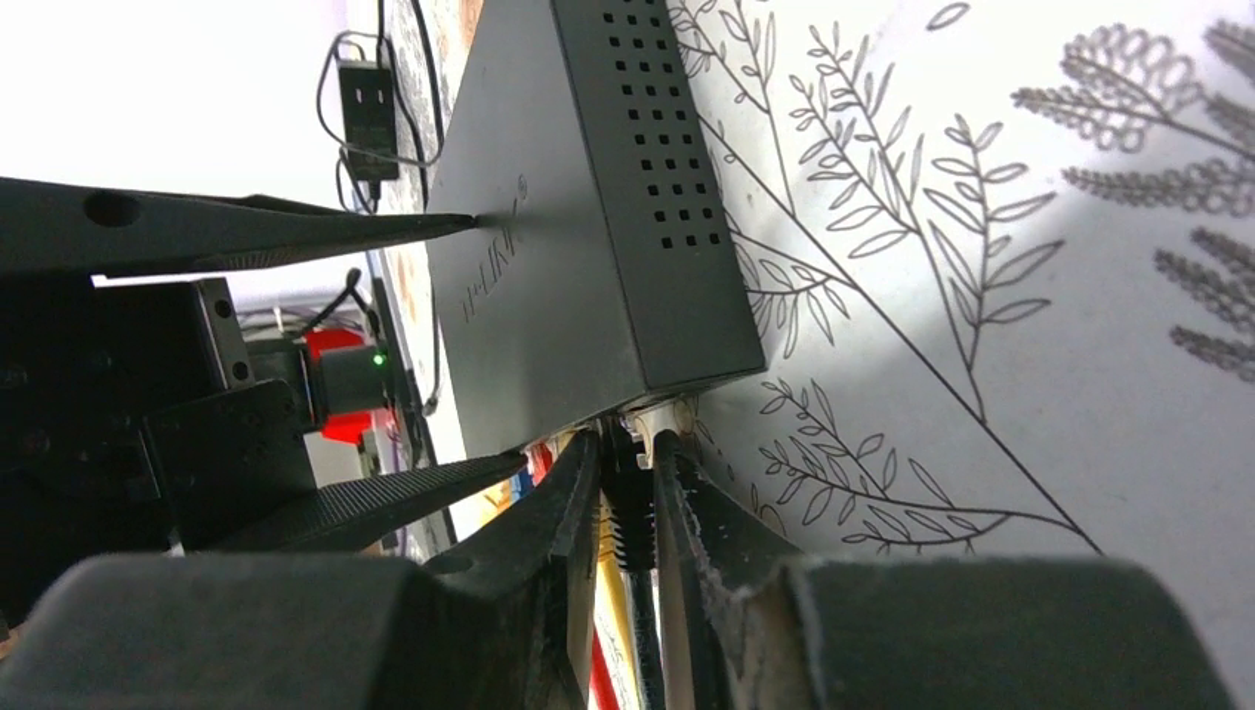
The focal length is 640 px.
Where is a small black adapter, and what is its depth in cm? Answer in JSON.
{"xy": [367, 99], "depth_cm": 41.4}
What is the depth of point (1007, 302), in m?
0.074
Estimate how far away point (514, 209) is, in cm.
15.0
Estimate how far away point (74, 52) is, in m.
0.564
